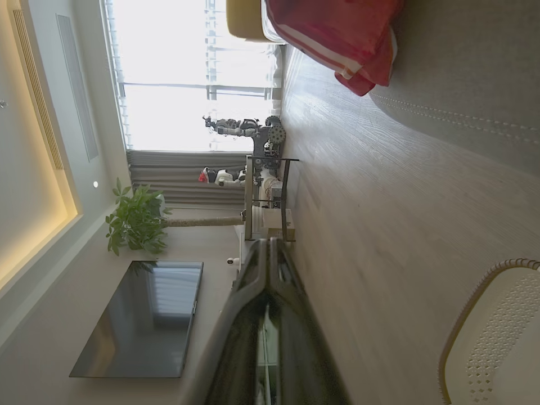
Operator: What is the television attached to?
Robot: The television is mounted on the wall.
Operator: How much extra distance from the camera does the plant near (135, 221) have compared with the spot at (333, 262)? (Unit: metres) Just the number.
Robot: 2.13
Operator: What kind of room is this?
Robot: a living room
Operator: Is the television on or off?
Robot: The television is off.
